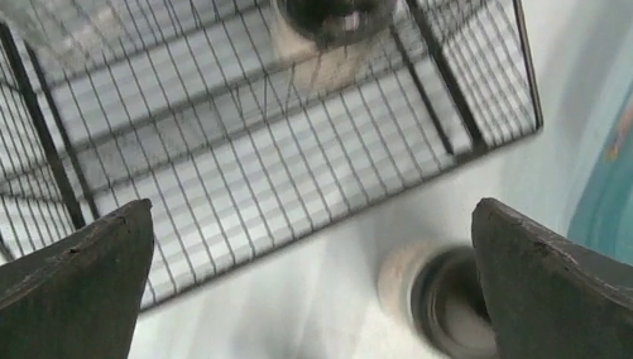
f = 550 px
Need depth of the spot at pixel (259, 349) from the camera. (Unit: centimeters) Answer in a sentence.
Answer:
In this image, the depth of the spot at pixel (259, 349) is roughly 37.2 centimeters.
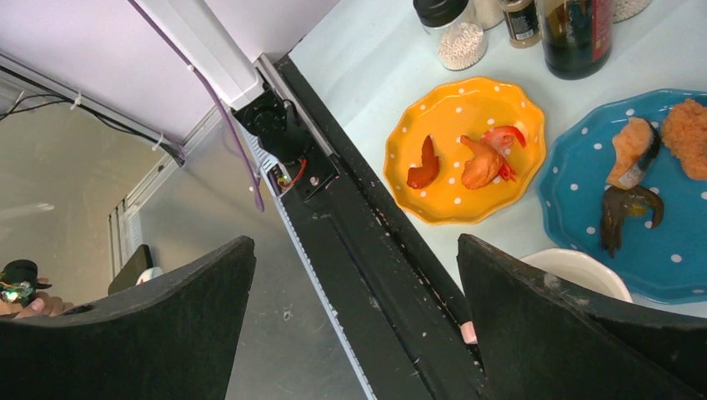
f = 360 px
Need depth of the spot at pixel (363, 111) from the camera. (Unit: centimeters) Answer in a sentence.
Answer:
In this image, the depth of the spot at pixel (363, 111) is roughly 57.0 centimeters.
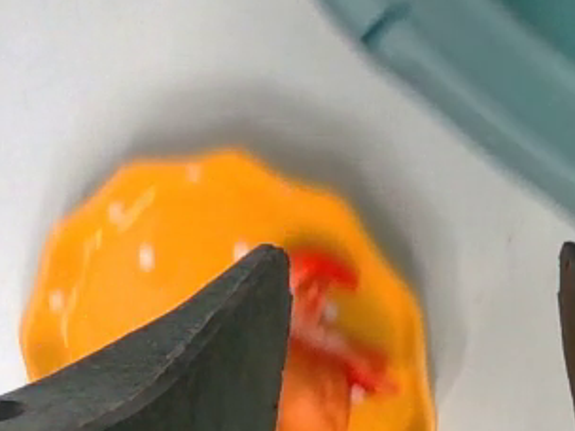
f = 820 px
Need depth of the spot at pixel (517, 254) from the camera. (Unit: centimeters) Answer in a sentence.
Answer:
In this image, the depth of the spot at pixel (517, 254) is roughly 32.5 centimeters.
